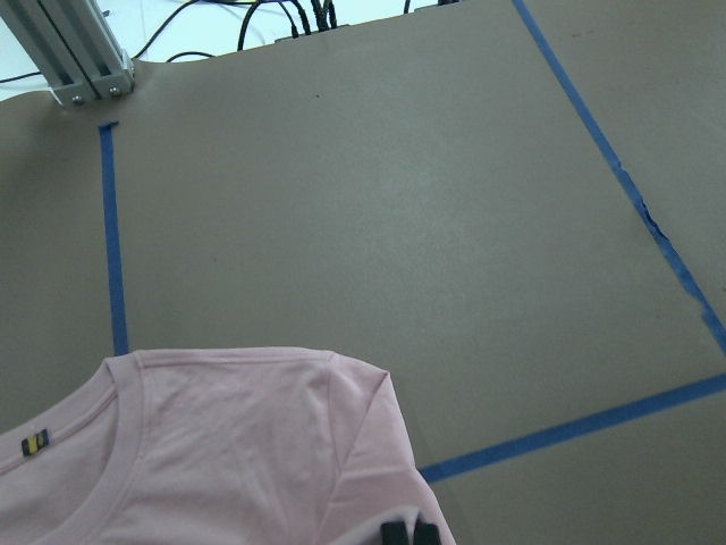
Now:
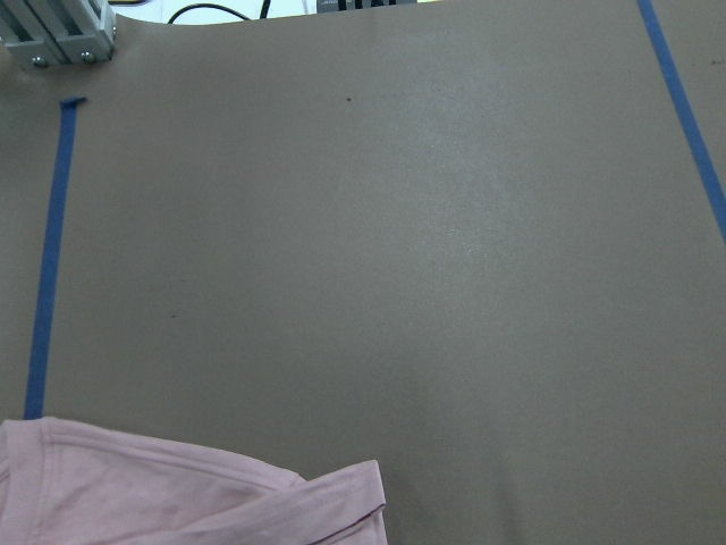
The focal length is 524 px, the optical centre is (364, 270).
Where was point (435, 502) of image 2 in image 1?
[434, 350]
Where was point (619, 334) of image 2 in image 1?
[540, 221]
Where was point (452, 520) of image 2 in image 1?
[448, 359]
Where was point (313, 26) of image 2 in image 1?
[280, 50]
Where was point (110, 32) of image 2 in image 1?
[131, 71]
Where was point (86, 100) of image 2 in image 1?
[118, 123]
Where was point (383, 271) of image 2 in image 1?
[367, 208]
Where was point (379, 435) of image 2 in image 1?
[386, 315]
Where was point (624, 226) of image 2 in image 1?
[531, 151]
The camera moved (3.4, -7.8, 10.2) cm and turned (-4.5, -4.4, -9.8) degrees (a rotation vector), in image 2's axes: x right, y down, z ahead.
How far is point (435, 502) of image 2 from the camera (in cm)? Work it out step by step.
Match in image 1: (434, 350)
Lens distortion: small
Without the rotation = (434, 350) rotated by (4.5, 4.4, 9.8) degrees = (463, 323)
Disparity in y = 323 - 502 = -179 px
Pixels from centre = 323 - 270 = 53 px
Depth = (focal length × move down - pixels from centre × move ahead) / disparity = (524 × (-7.8) - 53 × 10.2) / (-179) = (-4087.2 - 540.6) / (-179) = -4627.8 / (-179) = 25.9 cm
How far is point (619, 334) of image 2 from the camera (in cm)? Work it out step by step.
Match in image 1: (540, 221)
Lens distortion: small
Without the rotation = (540, 221) rotated by (4.5, 4.4, 9.8) degrees = (597, 213)
Disparity in y = 213 - 334 = -121 px
Pixels from centre = 213 - 270 = -57 px
Depth = (focal length × move down - pixels from centre × move ahead) / disparity = (524 × (-7.8) - (-57) × 10.2) / (-121) = (-4087.2 - (-581.4)) / (-121) = -3505.8 / (-121) = 29.0 cm
